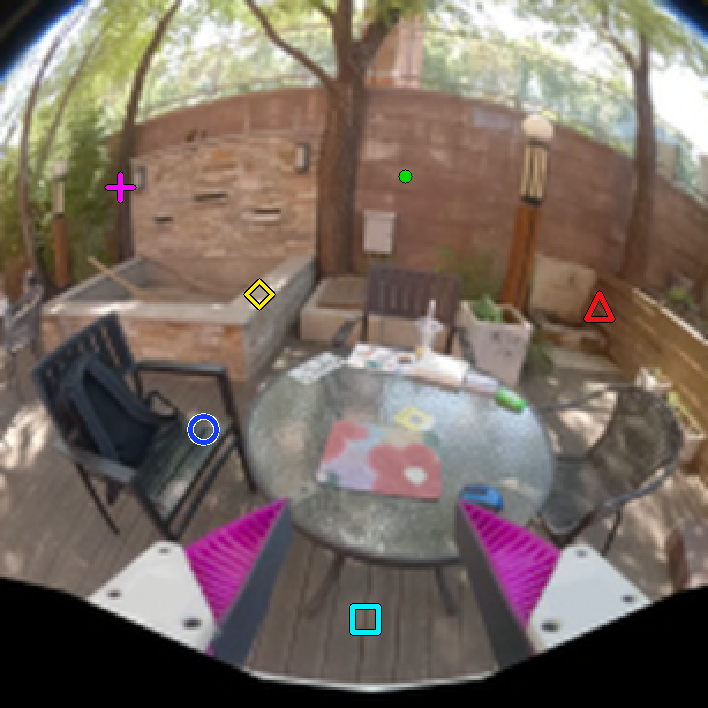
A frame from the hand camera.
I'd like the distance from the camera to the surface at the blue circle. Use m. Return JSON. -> {"answer_m": 1.20}
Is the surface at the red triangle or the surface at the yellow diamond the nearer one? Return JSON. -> {"answer": "surface at the yellow diamond"}
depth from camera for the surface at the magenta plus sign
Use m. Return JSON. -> {"answer_m": 3.21}
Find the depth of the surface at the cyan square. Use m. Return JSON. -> {"answer_m": 0.95}
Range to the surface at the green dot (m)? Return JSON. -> {"answer_m": 3.35}
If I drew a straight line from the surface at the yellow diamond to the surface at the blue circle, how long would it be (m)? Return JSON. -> {"answer_m": 1.46}
